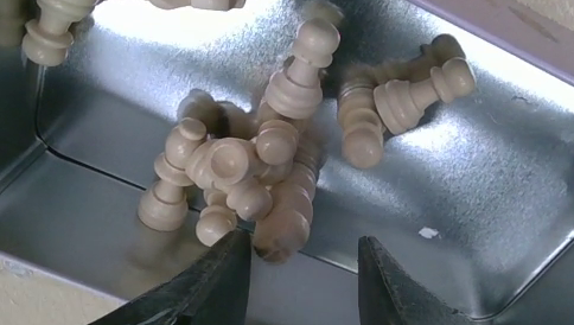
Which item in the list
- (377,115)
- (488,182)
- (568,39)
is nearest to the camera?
(568,39)

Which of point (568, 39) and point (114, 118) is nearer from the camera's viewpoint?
point (568, 39)

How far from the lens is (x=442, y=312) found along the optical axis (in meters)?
0.09

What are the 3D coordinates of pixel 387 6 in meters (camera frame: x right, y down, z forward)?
(0.029, -0.044, 0.143)

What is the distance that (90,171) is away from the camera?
191 millimetres

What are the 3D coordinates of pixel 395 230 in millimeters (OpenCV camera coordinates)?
(41, 25, 188)

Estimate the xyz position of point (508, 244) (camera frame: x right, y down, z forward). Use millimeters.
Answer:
(82, 31, 184)

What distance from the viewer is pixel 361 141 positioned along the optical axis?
14.0 cm

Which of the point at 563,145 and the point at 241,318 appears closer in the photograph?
the point at 241,318

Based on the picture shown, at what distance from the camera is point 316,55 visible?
139 mm

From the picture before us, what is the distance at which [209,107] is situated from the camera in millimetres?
169

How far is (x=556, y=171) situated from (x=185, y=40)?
0.13 m

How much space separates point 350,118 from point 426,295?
6.8 centimetres

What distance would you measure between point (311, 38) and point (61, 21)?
2.70 inches

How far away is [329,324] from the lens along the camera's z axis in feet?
0.58

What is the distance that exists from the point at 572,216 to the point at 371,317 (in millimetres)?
112

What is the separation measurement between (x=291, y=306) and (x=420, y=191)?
6.0 cm

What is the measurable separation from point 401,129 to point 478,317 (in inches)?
4.08

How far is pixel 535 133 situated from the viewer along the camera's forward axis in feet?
0.52

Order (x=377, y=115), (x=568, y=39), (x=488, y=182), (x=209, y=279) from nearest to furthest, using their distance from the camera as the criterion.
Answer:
(x=209, y=279) → (x=568, y=39) → (x=377, y=115) → (x=488, y=182)

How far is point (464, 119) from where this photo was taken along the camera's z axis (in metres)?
0.16

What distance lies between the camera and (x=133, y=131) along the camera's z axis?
17.9 centimetres

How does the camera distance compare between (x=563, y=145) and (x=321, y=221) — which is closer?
(x=563, y=145)
